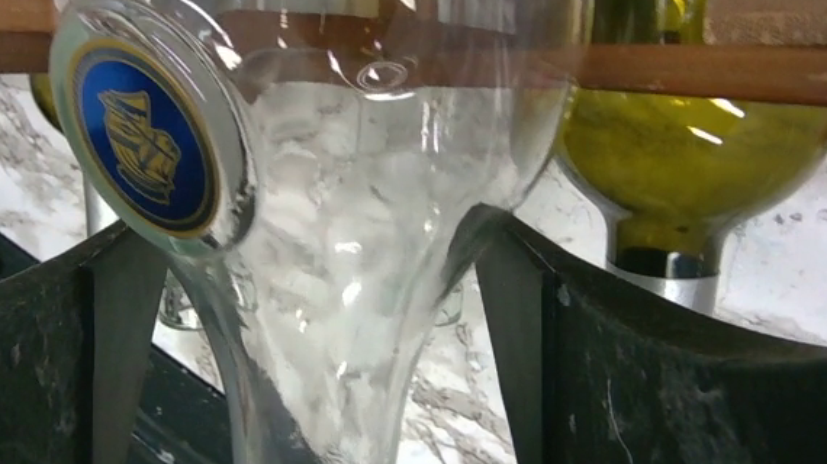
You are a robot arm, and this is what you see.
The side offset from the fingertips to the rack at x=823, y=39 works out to 73 millimeters to the right.
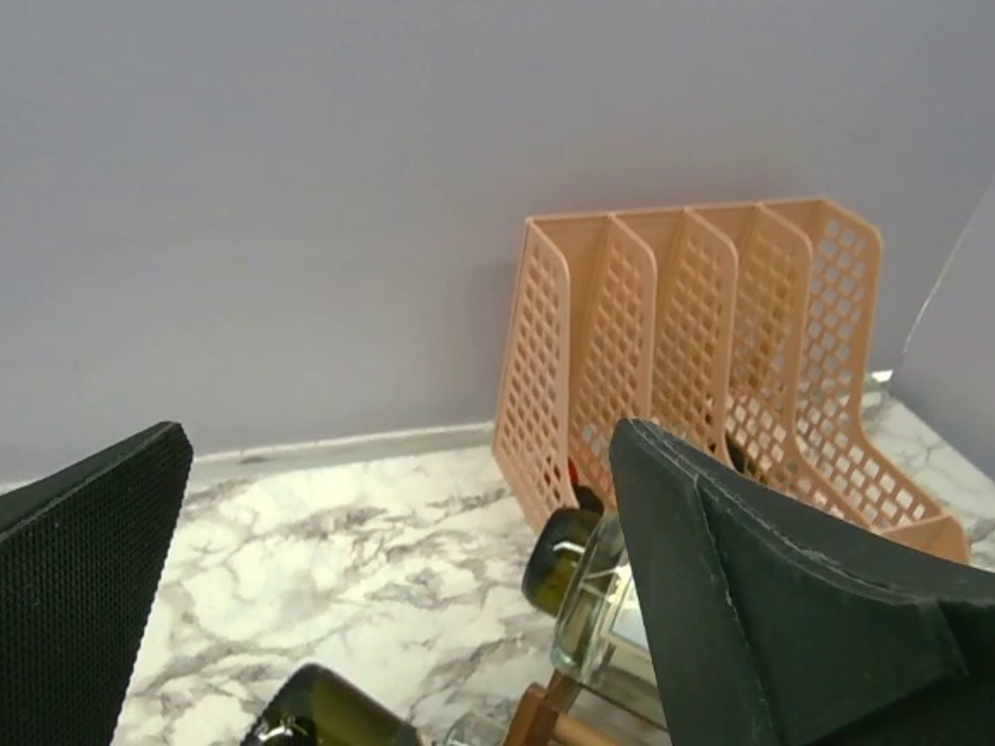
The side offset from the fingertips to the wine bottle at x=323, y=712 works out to 37 millimeters to the left.
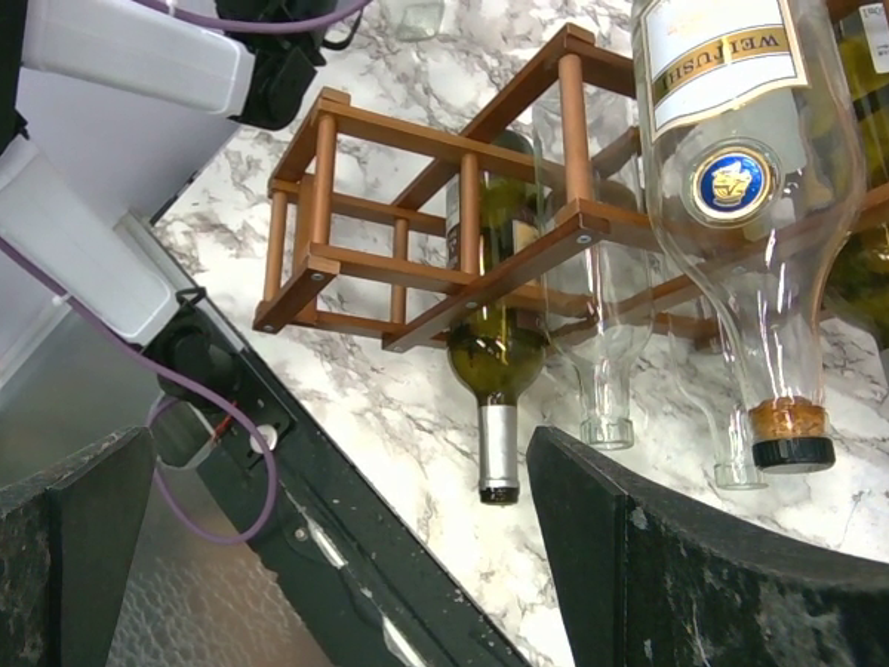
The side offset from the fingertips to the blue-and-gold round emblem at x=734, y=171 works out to 160 millimeters to the right.
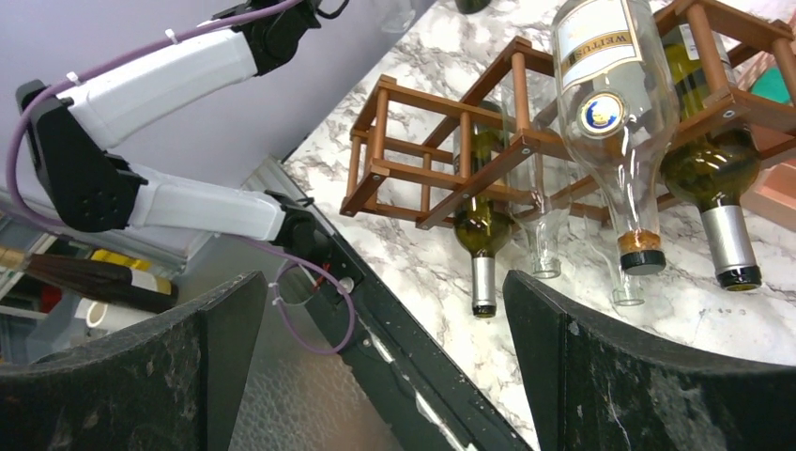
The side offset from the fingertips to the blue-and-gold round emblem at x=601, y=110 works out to 160 millimeters to the right.
